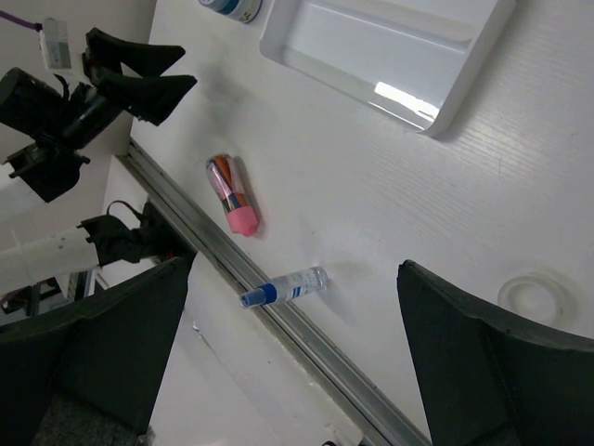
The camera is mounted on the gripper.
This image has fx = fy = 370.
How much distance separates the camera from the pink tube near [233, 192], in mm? Roughly 546 millimetres from the viewpoint.
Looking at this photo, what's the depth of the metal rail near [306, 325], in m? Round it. Roughly 0.52 metres from the viewpoint.
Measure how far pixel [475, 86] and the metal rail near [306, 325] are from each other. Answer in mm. Roughly 365 millimetres in a straight line.
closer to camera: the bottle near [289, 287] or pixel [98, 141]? I'd say the bottle near [289, 287].
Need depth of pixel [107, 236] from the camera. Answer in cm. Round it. Estimated at 61 centimetres.
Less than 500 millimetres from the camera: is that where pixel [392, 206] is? yes
